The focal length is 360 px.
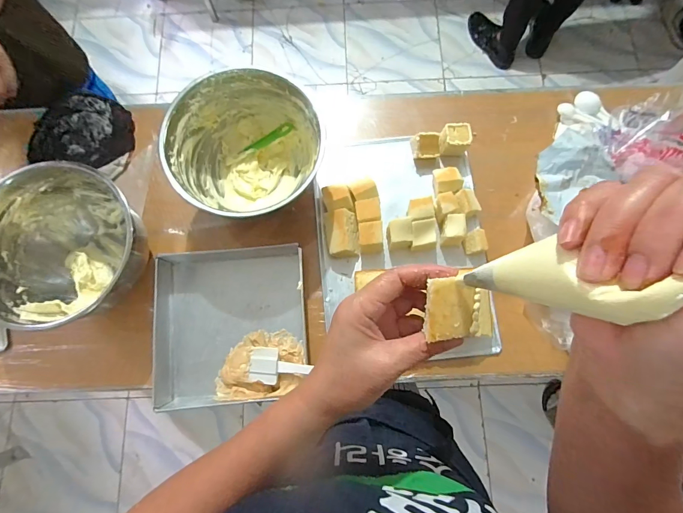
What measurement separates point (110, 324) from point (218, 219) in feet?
0.722

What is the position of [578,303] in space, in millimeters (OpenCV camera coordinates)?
(97, 19, 147)

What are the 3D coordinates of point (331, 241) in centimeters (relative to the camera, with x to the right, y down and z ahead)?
(-1.5, -2.2, 53.7)

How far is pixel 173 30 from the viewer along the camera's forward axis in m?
1.454

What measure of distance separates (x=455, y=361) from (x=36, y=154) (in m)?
0.712

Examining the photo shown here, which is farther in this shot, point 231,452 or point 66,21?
point 66,21

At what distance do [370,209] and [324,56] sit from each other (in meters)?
1.164

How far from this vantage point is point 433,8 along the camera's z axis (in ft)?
4.735

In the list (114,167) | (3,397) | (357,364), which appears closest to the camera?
(357,364)

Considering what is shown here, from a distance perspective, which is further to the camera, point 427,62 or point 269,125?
point 427,62

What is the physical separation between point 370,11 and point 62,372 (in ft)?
5.205

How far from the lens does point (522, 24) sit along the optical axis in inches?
48.08

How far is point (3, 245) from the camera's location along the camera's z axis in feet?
1.582

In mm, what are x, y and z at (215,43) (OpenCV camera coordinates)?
(-512, -861, 1456)

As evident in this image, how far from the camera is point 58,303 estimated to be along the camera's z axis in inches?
19.49

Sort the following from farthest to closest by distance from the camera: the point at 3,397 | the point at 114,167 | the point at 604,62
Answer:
the point at 604,62 > the point at 3,397 > the point at 114,167

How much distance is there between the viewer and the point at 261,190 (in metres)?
0.572

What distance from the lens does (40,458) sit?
1154mm

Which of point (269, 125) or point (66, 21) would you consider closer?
point (269, 125)

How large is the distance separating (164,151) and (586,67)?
1.554 meters

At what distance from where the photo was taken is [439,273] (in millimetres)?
247

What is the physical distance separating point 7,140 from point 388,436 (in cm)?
72.2

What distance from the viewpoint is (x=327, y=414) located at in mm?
247
